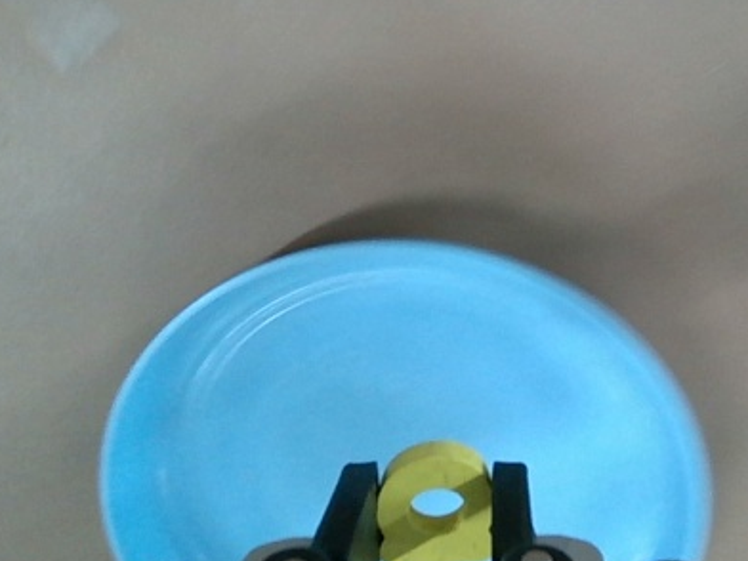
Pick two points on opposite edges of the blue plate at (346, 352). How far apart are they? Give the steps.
Actual span ≈ 18.0 cm
Edge pixels: (109, 421), (687, 405)
Apparent span = √((687 − 109)² + (421 − 405)²) = 578 px
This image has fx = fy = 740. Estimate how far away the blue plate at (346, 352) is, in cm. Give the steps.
Depth = focal length × actual span / apparent span = 740 × 18.0 / 578 = 23.0 cm
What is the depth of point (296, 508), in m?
0.264
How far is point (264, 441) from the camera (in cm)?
25.5
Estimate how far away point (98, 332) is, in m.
0.248
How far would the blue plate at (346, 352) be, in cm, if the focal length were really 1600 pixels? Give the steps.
Depth = focal length × actual span / apparent span = 1600 × 18.0 / 578 = 49.8 cm
